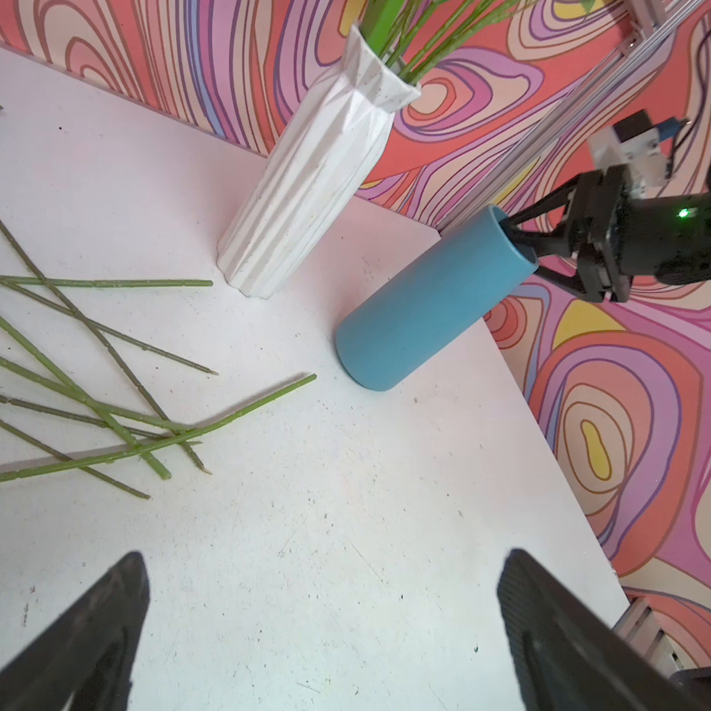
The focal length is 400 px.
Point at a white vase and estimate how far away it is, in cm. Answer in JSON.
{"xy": [330, 144], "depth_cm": 31.6}
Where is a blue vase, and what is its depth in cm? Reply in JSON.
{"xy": [473, 268], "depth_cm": 35.9}
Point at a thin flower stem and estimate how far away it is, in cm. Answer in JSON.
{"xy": [117, 455], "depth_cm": 27.1}
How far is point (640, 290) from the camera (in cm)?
64.2
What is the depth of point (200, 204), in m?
0.461
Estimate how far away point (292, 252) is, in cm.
39.3
